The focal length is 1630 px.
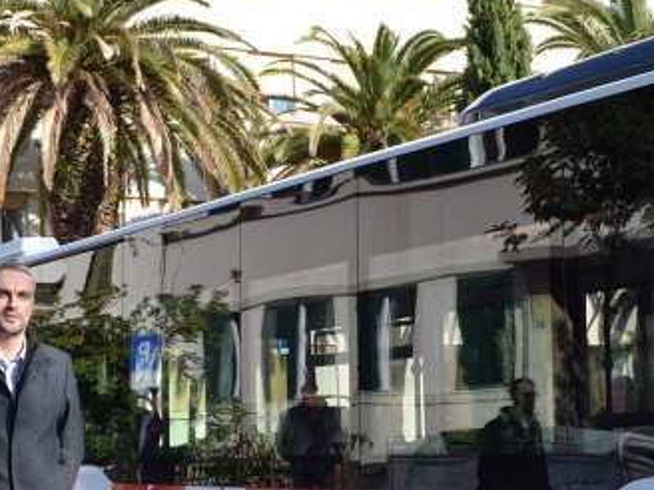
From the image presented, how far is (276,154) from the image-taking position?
28.9 m

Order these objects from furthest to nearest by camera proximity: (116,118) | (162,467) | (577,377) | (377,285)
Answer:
(116,118)
(162,467)
(377,285)
(577,377)

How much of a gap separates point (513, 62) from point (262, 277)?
21.9 metres

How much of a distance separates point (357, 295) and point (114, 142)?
57.6 feet

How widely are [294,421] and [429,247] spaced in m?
1.42

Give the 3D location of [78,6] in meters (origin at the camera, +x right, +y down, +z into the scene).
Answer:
(-3.85, -3.69, 25.35)

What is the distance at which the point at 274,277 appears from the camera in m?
8.82

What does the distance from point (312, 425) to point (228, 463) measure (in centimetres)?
89

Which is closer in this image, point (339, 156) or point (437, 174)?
point (437, 174)

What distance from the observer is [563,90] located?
853 centimetres

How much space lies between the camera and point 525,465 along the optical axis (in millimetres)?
7065

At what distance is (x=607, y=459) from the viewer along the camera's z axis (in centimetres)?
669

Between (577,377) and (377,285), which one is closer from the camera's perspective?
(577,377)

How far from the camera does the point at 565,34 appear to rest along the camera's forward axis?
110ft

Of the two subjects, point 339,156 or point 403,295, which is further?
point 339,156

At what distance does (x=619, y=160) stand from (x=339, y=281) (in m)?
1.98

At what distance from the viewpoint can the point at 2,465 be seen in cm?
563

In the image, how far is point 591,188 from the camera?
270 inches

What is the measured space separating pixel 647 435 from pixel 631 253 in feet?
2.39

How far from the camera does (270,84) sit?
33509 millimetres

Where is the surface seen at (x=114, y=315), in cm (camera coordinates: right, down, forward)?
(-135, 45, 1026)

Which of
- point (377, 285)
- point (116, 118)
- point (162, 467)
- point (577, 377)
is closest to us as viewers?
point (577, 377)

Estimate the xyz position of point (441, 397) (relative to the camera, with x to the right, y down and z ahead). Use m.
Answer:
(0.52, 0.70, 7.52)
